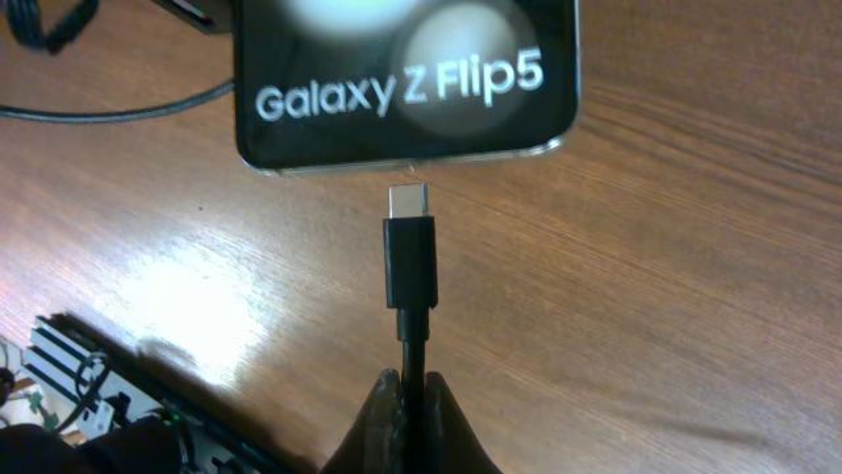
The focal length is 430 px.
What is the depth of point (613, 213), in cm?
28.4
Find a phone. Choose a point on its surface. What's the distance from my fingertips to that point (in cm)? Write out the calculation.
Where the fingertips would meet: pixel (416, 393), depth ≈ 9.5 cm
Phone: pixel (387, 83), depth ≈ 8.4 cm
Forward = object depth - fingertip depth = 8.4 - 9.5 = -1.1 cm
Right of the fingertips ≈ -0.6 cm
Down from the fingertips ≈ -6.5 cm
Straight-line distance = √(forward² + right² + down²) = √((-1.1)² + (-0.6)² + (-6.5)²) = 6.6 cm
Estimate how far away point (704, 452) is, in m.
0.265
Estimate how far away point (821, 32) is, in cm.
25.2
